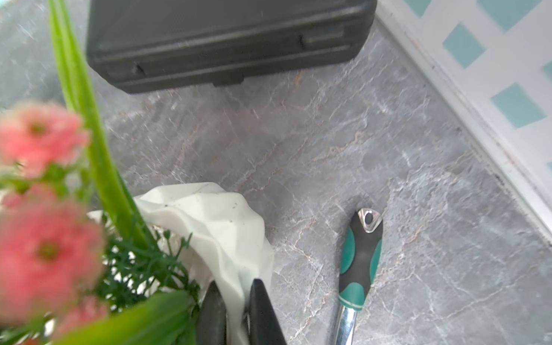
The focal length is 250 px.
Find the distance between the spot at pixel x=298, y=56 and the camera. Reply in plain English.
Its depth is about 7.8 in.
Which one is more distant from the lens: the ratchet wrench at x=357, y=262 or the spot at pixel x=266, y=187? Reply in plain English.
Looks like the spot at pixel x=266, y=187.
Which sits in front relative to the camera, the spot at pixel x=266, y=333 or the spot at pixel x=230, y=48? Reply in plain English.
It looks like the spot at pixel x=266, y=333 is nearer.
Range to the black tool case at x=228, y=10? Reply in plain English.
It's roughly 6.9 in from the lens.
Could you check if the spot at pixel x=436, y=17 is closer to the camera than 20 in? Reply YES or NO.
YES
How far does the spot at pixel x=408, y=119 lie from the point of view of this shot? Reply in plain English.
Close to 8.5 in.
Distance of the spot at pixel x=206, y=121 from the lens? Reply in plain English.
9.1 in.
